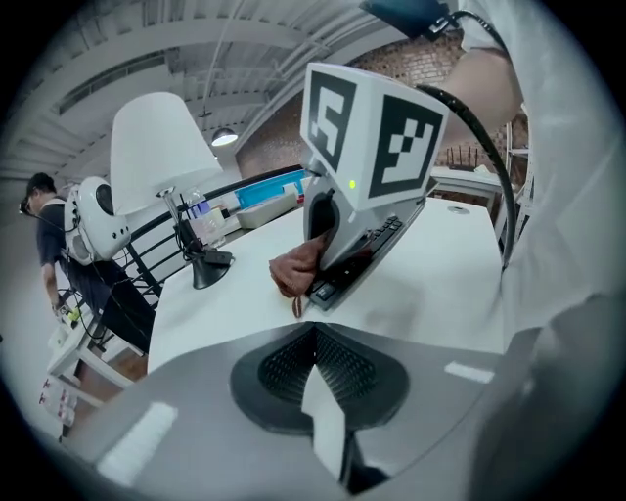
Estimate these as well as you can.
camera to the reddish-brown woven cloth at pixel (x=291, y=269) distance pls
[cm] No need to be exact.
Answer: 17 cm
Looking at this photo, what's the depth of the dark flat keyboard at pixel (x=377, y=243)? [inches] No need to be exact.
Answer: 9 in
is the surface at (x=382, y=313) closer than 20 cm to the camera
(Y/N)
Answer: Y
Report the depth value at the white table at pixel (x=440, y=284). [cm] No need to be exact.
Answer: 15 cm
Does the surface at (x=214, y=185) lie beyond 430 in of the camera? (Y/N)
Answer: N
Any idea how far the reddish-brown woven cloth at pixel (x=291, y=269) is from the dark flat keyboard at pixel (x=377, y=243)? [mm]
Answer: 149 mm
